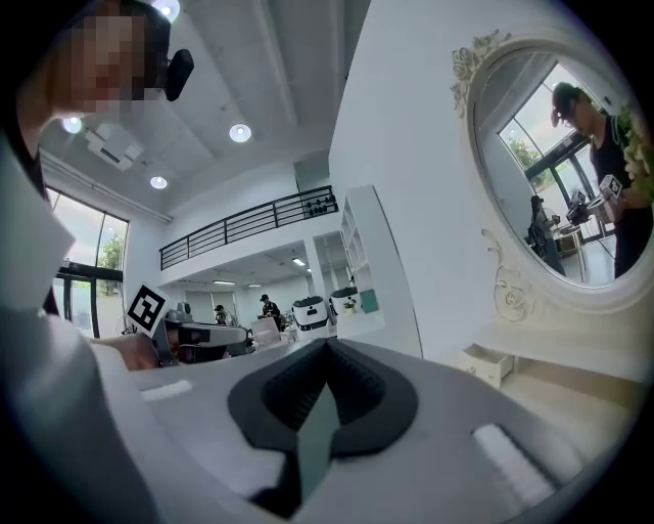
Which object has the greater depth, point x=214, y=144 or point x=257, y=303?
point x=257, y=303
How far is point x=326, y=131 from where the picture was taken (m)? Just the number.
4.29
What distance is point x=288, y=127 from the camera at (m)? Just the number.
4.13
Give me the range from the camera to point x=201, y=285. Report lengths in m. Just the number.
5.09
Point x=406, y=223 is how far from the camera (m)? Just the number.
0.93
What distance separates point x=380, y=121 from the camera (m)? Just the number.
0.75
